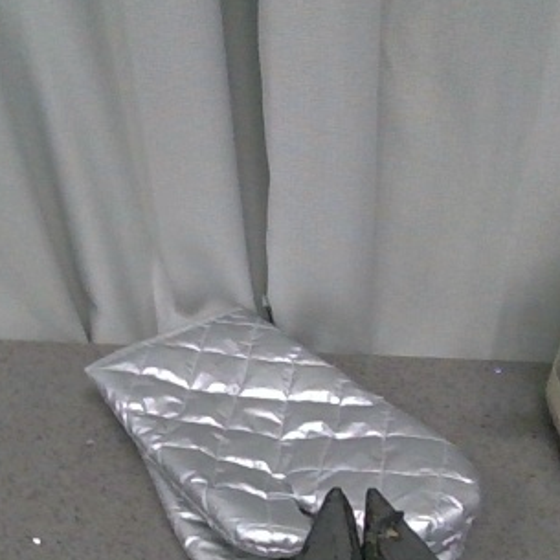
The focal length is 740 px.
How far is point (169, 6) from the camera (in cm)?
46.1
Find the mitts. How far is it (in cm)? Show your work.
Position in the image: (274, 443)
Edge pixels: (171, 520), (387, 402)
Apparent size = √((387 - 171)² + (520 - 402)²) = 246 px
Real size ≈ 16.7 cm
Distance = focal length × real size / apparent size = 740 × 16.7 / 246 = 50.2 cm
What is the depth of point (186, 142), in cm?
51.6
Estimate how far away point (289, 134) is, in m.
0.50
